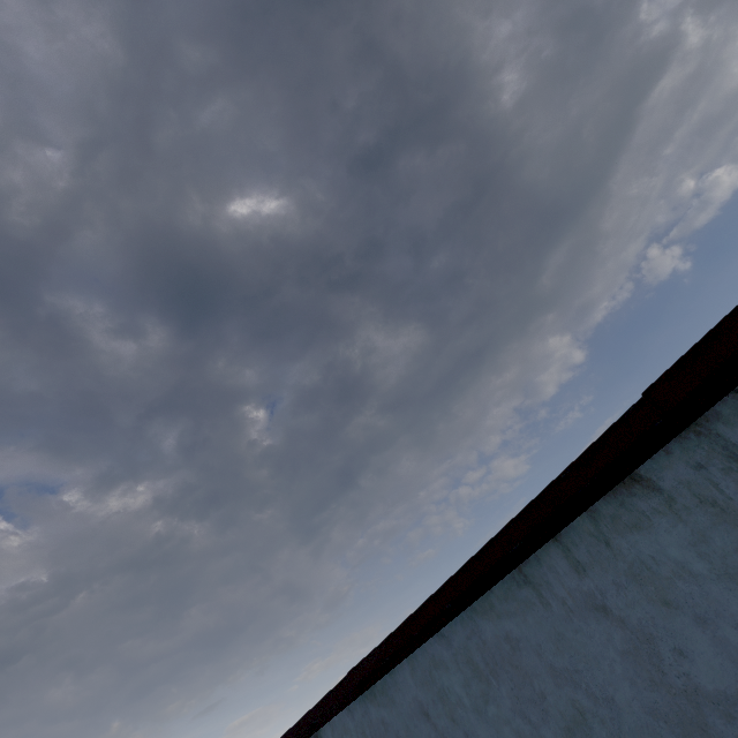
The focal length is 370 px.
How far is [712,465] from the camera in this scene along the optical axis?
2.07m

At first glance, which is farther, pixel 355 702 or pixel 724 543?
pixel 355 702

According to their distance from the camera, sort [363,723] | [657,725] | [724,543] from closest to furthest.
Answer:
[724,543] → [657,725] → [363,723]

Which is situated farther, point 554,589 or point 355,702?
point 355,702

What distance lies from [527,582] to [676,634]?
95cm

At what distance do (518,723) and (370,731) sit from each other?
2528 millimetres

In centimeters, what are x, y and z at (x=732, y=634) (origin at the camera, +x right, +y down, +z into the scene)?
(195, 142, 197)

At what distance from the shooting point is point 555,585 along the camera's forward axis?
276cm

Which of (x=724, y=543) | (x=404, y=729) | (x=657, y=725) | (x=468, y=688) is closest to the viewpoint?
(x=724, y=543)

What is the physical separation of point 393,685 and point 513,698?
1771mm

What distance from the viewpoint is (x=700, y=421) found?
212cm

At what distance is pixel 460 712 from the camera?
3.42 m

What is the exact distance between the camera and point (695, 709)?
208cm

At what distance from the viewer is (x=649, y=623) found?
227cm

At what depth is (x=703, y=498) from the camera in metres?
2.09

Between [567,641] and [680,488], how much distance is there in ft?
4.64

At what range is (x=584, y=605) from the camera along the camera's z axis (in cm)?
259

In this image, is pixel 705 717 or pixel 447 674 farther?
pixel 447 674

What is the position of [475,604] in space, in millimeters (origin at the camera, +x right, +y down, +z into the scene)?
(963, 2129, 3332)

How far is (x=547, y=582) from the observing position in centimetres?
281

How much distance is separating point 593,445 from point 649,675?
1392mm

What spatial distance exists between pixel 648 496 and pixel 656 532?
8.3 inches

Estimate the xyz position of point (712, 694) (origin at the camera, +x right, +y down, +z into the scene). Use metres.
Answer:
(1.89, 1.79, 2.03)
